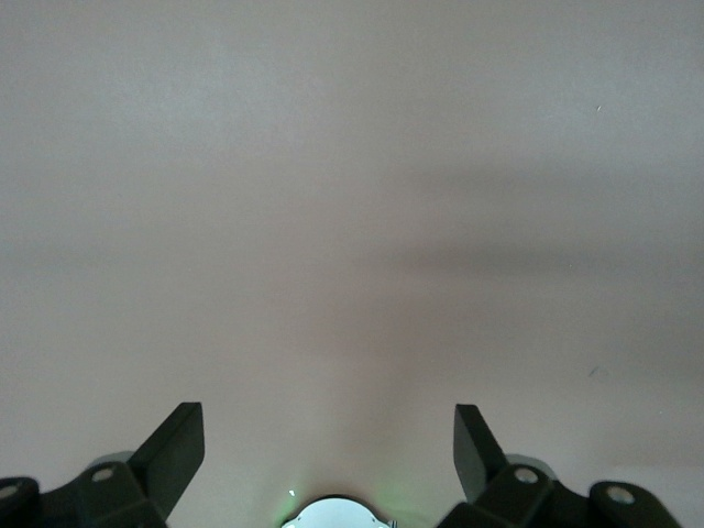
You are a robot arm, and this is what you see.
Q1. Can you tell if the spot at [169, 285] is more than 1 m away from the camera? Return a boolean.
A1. false

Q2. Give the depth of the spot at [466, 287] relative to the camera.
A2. That's 60.0 cm.

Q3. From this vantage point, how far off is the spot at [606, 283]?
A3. Depth: 60.0 cm.

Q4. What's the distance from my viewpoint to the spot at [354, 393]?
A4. 65.6 cm, roughly.

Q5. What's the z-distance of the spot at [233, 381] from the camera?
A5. Its depth is about 65.2 cm.

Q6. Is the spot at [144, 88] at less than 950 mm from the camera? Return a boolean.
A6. true

